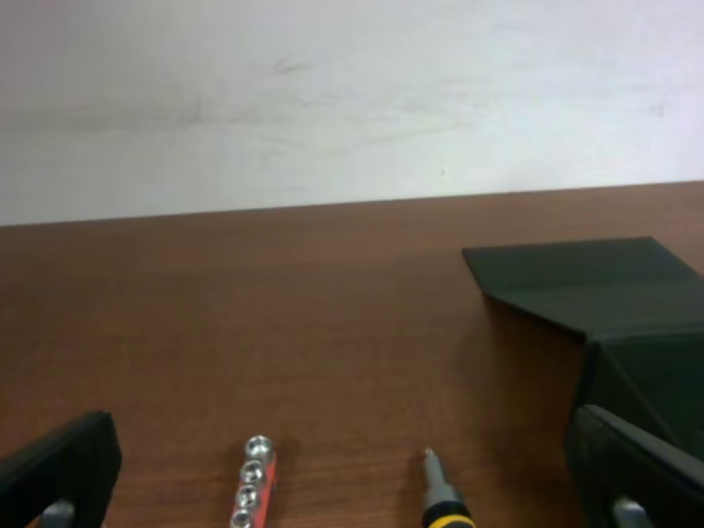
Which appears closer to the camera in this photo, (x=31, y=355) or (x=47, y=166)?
(x=31, y=355)

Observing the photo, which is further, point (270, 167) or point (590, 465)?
point (270, 167)

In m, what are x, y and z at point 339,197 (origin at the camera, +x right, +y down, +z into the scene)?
(-0.017, -0.088, 0.630)

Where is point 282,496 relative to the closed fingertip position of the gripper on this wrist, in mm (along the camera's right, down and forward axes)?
(-38, 99, 175)

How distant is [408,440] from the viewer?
30.0 centimetres

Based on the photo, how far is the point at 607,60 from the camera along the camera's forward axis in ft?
1.844

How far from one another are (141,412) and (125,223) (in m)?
0.349

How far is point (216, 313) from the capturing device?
42.7 cm

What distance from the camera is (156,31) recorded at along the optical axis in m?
0.522

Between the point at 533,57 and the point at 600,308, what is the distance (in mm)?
357

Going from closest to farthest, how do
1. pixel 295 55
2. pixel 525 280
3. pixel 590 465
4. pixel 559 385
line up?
pixel 590 465, pixel 559 385, pixel 525 280, pixel 295 55

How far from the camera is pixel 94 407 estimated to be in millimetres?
335

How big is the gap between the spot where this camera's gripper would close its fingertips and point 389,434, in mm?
224

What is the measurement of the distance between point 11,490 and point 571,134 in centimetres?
65.9

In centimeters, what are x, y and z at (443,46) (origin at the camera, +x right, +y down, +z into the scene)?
(10.5, -25.0, 54.6)

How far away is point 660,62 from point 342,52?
0.379 m

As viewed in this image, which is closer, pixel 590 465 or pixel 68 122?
pixel 590 465

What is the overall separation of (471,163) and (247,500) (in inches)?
19.55

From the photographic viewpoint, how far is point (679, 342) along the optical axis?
0.834 feet

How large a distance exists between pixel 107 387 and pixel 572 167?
0.589 metres

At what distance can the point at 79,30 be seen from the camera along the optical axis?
1.697 feet

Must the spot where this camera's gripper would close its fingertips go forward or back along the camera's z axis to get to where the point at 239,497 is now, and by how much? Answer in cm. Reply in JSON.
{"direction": "forward", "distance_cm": 15.2}

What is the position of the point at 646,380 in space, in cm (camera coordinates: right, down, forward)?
(16.4, 6.5, 26.5)

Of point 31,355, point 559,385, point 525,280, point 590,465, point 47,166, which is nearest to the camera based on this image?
point 590,465

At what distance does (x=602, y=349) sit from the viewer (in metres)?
0.250

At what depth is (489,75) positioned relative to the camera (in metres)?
0.564

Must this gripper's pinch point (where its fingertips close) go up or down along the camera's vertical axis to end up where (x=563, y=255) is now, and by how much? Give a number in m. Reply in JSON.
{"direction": "up", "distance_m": 0.042}
